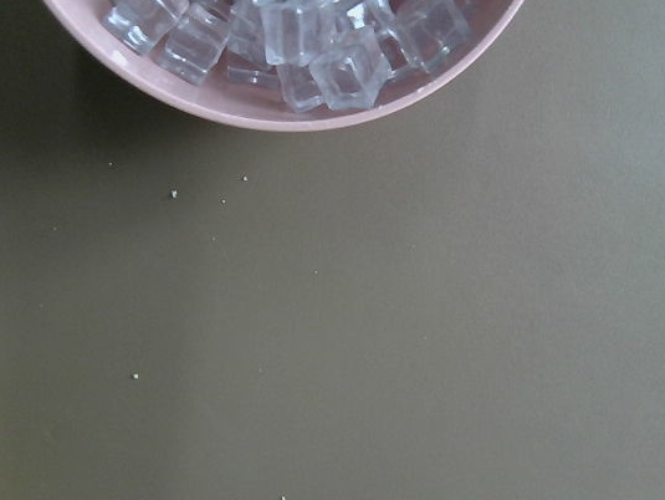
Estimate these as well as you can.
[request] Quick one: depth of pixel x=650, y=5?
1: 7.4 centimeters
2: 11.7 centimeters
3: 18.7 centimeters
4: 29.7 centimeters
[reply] 4
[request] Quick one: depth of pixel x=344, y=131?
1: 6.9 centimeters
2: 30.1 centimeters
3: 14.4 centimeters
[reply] 2
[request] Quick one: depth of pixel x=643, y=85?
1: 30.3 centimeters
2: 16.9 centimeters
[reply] 1
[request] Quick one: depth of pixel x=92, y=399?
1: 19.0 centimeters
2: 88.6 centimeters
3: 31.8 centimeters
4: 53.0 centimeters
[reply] 3
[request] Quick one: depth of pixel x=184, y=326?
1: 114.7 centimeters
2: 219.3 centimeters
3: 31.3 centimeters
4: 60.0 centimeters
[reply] 3
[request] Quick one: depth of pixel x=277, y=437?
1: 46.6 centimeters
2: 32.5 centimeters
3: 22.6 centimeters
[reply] 2
